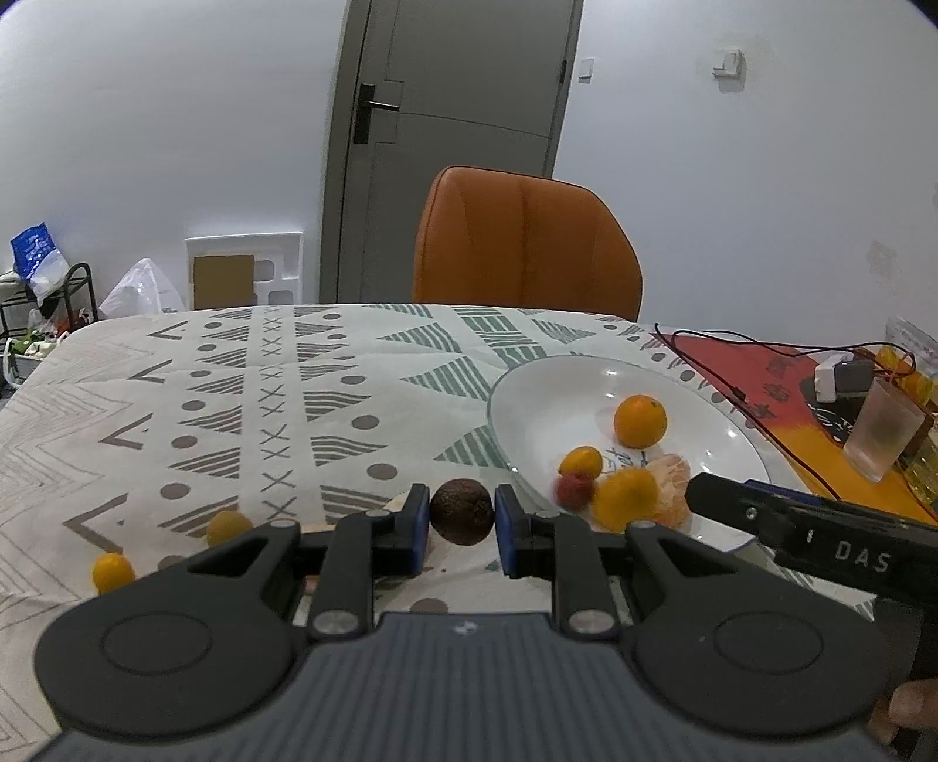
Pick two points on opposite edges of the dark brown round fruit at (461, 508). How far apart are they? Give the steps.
Actual size ≈ 2.2 cm
Edges: (461, 478), (461, 546)
Size in the image = 546 - 478 = 68 px
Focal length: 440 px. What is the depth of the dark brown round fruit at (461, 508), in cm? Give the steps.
Depth = focal length * actual size / size in the image = 440 * 2.2 / 68 = 14.2 cm
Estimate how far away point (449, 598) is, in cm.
19.4
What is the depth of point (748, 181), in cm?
78.7
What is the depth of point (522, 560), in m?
0.097
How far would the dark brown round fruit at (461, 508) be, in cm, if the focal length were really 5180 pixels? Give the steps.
Depth = focal length * actual size / size in the image = 5180 * 2.2 / 68 = 167.6 cm
